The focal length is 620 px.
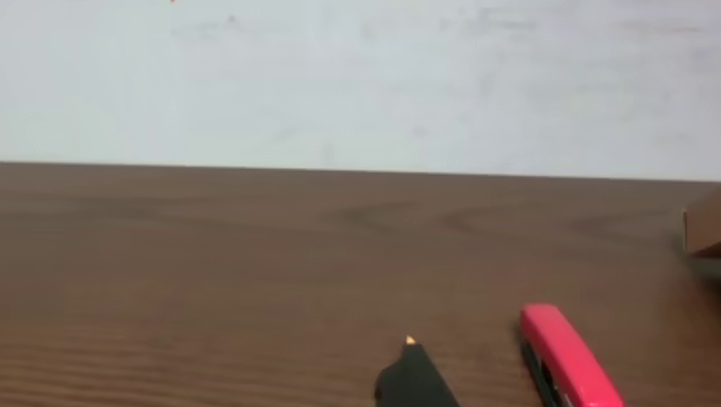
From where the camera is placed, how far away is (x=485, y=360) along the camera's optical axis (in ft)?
1.23

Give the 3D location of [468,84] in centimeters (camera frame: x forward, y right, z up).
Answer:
(59.8, 9.9, 11.0)

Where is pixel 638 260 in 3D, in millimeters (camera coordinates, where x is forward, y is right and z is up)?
(488, 213, -45)

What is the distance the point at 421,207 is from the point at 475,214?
0.159 ft

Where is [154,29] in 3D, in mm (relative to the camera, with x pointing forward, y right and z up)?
(584, -196, 165)

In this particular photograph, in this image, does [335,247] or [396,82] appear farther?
[396,82]

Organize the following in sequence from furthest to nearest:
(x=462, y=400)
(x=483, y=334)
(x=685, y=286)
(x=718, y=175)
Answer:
(x=718, y=175), (x=685, y=286), (x=483, y=334), (x=462, y=400)

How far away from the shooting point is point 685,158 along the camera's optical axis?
62.2 centimetres

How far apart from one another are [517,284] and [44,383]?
324 mm

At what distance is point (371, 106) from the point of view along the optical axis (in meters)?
0.61

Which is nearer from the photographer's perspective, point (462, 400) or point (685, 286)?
point (462, 400)

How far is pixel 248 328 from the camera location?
398mm

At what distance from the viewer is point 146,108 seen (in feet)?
2.04

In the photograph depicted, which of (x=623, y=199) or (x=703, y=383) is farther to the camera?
(x=623, y=199)

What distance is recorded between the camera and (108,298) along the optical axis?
1.392 ft

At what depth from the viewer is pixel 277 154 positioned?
2.091 ft

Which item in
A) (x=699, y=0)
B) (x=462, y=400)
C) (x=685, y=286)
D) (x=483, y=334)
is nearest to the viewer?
(x=462, y=400)

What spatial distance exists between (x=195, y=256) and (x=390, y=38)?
0.880 ft

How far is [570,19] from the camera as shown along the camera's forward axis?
0.57 metres

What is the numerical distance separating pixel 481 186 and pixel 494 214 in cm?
6.0

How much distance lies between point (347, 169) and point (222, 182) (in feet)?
0.42

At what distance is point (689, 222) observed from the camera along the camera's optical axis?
479 mm
